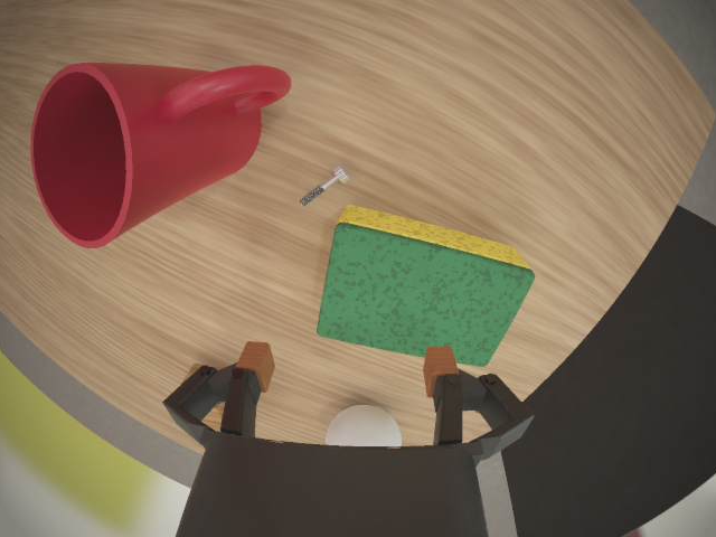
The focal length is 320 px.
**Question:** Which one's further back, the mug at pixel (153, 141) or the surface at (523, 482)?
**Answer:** surface at (523, 482)

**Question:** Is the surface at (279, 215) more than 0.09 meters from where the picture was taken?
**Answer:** Yes

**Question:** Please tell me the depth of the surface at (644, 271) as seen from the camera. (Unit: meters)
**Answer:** 0.443

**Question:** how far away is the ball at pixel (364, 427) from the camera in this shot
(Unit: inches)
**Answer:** 9.0

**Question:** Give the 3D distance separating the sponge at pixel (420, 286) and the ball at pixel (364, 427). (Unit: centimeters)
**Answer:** 13.5

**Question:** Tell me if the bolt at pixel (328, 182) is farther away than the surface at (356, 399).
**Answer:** No

